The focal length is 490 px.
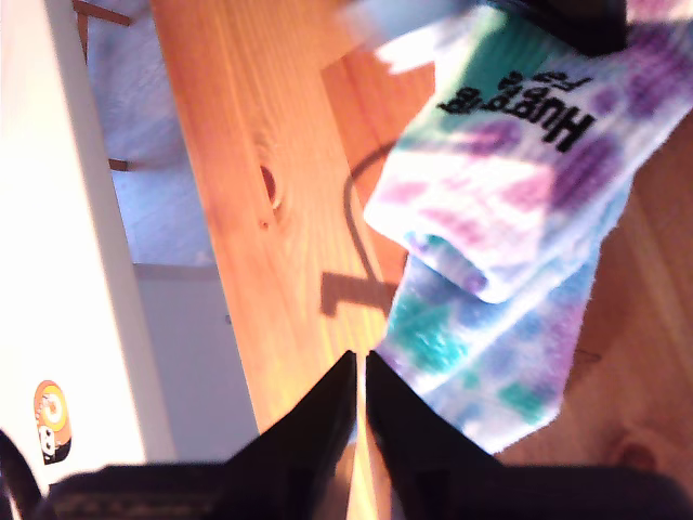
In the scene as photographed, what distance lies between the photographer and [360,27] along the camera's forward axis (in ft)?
0.677

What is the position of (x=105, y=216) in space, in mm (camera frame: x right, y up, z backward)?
(-145, 26, -290)

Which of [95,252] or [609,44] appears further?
[95,252]

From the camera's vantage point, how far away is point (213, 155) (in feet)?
0.815

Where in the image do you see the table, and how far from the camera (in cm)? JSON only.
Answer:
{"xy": [239, 163], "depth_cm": 24.0}

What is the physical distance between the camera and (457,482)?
0.179ft

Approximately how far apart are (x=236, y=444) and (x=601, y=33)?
0.771ft

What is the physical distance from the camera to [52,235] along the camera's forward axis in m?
0.298

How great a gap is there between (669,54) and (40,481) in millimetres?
375

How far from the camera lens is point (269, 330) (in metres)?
0.233

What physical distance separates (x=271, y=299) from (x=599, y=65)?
0.160m

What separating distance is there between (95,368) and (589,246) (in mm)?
260

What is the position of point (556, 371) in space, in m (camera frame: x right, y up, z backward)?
(0.068, -0.037, -0.166)

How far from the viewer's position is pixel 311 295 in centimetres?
22.1

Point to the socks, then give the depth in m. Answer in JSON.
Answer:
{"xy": [509, 217], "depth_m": 0.137}

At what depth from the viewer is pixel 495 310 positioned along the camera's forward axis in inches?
5.57

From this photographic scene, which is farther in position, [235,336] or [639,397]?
[235,336]

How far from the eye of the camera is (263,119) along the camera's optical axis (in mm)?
233

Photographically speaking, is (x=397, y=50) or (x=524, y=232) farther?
(x=397, y=50)
